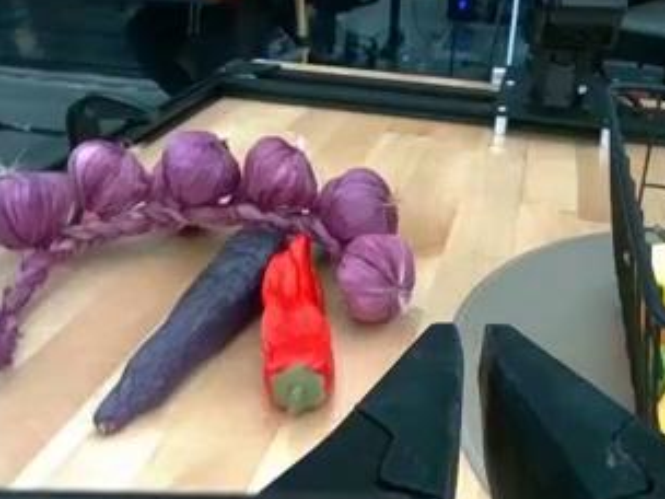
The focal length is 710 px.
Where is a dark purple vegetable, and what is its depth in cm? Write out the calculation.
Location: (217, 307)
Opposite edges: (168, 313), (215, 353)
Span in pixels = √((215 − 168)² + (353 − 313)²) = 62 px
Physical span ≈ 3.4 cm
Distance = focal length × physical span / span in pixels = 710 × 3.4 / 62 = 38.9 cm
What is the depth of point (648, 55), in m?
1.096
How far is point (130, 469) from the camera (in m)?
0.317
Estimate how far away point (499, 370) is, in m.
0.086
